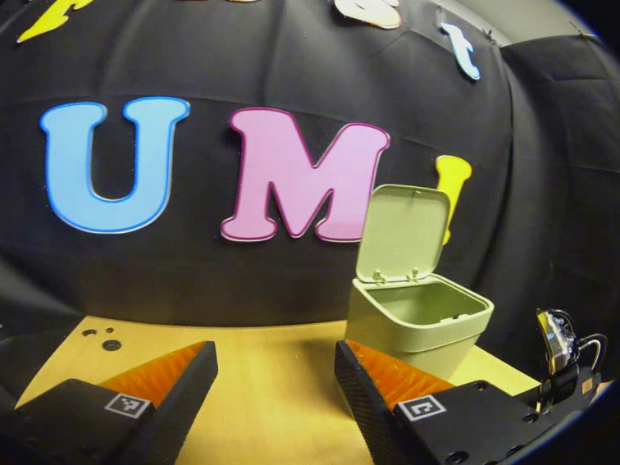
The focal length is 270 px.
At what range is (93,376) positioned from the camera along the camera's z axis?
0.320 metres

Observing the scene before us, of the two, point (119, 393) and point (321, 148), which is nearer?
point (119, 393)

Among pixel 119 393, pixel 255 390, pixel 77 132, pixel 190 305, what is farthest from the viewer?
pixel 190 305

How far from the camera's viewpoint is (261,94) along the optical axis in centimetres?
42.0

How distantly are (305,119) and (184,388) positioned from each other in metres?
0.503

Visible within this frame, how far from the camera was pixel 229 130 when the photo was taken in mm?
423

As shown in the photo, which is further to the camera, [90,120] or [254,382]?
[254,382]

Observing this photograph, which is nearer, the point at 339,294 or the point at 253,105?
the point at 253,105

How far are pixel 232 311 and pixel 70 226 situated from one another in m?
0.432

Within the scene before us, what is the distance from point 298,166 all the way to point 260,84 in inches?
7.81

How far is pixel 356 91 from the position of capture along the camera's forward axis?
0.485 m

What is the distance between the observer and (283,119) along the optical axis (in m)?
0.449

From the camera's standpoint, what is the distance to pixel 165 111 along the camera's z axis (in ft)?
1.195

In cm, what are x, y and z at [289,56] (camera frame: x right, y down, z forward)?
(-2.7, -39.6, 41.3)

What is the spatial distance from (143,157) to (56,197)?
21.2 centimetres

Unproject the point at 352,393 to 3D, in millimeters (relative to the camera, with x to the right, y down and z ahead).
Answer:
(24, 89, 105)

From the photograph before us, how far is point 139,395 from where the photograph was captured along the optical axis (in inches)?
2.64

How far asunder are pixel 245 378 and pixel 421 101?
837 mm

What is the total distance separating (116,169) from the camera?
36.3 centimetres

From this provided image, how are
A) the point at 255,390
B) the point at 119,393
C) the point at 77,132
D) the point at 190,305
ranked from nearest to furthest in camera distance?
the point at 119,393, the point at 77,132, the point at 255,390, the point at 190,305

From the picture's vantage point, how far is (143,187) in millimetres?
393

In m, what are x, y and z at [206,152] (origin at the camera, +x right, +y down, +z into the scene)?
(-0.181, -0.164, 0.420)

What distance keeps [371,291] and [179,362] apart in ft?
1.326
